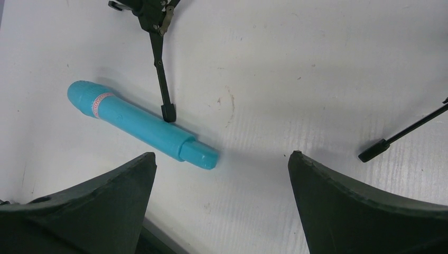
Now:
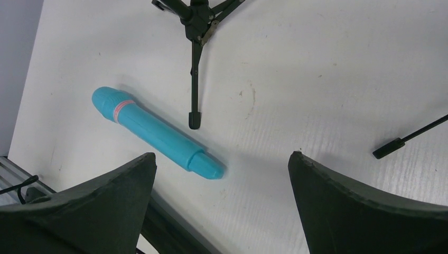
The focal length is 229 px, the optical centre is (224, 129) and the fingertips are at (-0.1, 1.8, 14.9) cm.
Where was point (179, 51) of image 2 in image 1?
[144, 52]
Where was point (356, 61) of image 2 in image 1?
[334, 61]
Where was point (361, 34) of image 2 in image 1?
[337, 32]
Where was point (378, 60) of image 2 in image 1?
[357, 59]
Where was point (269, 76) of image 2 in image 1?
[247, 81]
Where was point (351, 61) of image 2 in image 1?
[329, 61]
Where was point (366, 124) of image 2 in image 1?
[350, 126]
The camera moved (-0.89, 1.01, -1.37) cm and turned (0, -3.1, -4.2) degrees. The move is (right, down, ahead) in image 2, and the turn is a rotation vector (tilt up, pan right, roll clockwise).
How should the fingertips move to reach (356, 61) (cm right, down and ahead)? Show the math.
Same point in image 1: (334, 61)
Lens distortion: small
With the camera's turn undone = (334, 61) rotated by (0, 3.1, 4.2) degrees = (355, 68)
Shift in y = 68 − 61 = 7 px, too small to triangulate
Depth by eye ≈ 20.9 cm
Right of the camera ≈ 12.2 cm
Down from the camera ≈ -6.3 cm
Offset = (right, down, depth) − fingertips = (12.2, -6.3, 20.9) − (-0.1, 1.8, 14.9) = (12.3, -8.1, 6.0) cm
Would closing now pinch that exact spot? no
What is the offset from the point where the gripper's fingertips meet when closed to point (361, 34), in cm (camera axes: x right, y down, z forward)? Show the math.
Same point in image 1: (337, 32)
Lens distortion: small
With the camera's turn undone = (337, 32) rotated by (0, 3.1, 4.2) degrees = (360, 38)
Shift in y = 38 − 34 = 4 px, too small to triangulate
Depth by eye ≈ 21.0 cm
Right of the camera ≈ 12.7 cm
Down from the camera ≈ -8.8 cm
Offset = (right, down, depth) − fingertips = (12.7, -8.8, 21.0) − (-0.1, 1.8, 14.9) = (12.8, -10.6, 6.1) cm
Would closing now pinch that exact spot? no
